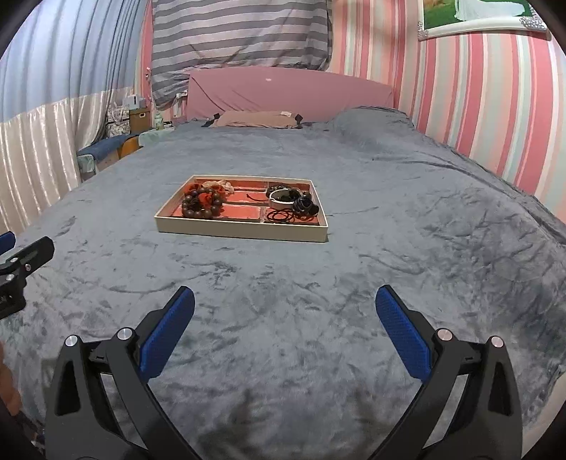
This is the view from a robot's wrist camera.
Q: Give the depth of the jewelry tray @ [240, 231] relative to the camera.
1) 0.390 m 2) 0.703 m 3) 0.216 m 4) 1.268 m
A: 1
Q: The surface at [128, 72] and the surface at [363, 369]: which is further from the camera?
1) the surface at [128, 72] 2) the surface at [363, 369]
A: 1
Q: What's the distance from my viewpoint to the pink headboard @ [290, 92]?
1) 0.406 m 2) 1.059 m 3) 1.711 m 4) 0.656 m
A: 3
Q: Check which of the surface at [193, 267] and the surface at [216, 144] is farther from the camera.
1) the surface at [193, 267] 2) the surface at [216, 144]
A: 2
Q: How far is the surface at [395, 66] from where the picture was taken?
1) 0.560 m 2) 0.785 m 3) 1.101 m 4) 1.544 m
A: 4
